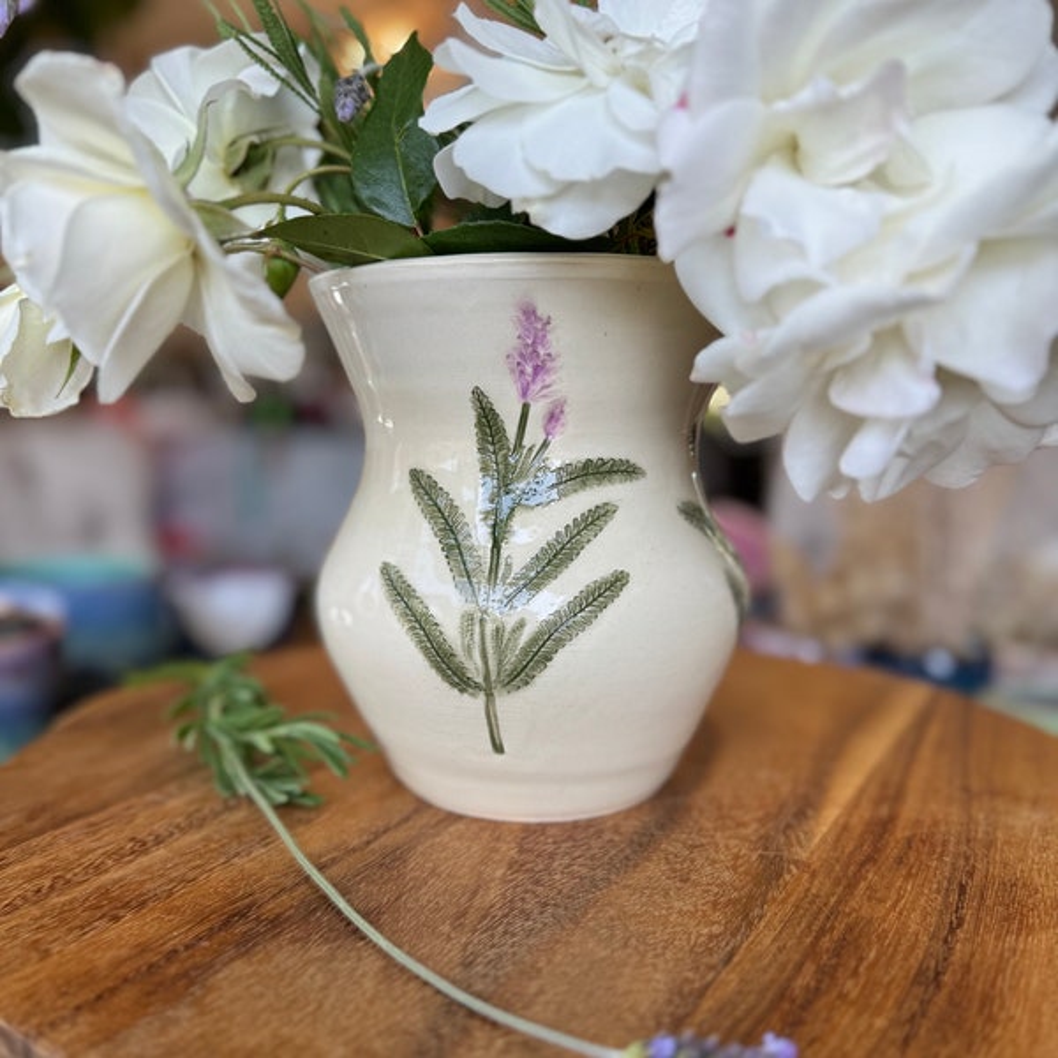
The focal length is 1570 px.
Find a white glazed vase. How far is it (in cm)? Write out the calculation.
Pixel: (524, 529)
Opposite edges: (503, 254), (551, 815)
Span in pixels = √((551 - 503)² + (815 - 254)²) = 563 px
Real span ≈ 15.5 cm
Depth = focal length × real span / span in pixels = 1570 × 15.5 / 563 = 43.2 cm
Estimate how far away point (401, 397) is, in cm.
43.9
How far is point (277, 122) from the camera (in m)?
0.44
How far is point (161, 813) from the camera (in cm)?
45.9
